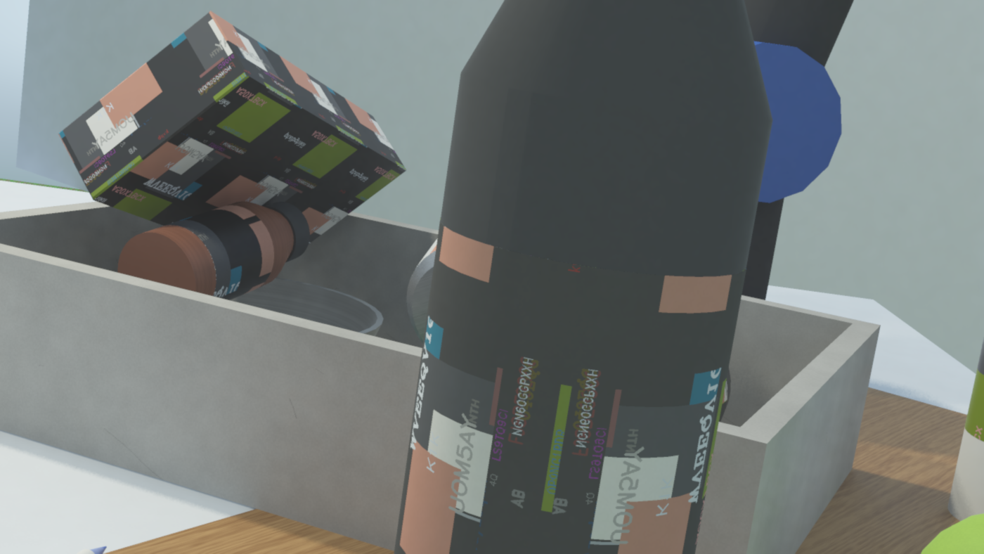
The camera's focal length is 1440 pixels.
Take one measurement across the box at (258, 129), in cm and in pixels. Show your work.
True span ~ 11.0 cm
Edges: (148, 219), (319, 81)
Apparent span = sqrt((319 - 148)**2 + (219 - 81)**2) = 220 px
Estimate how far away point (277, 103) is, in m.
0.650
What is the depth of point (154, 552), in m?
0.502
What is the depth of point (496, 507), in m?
0.332
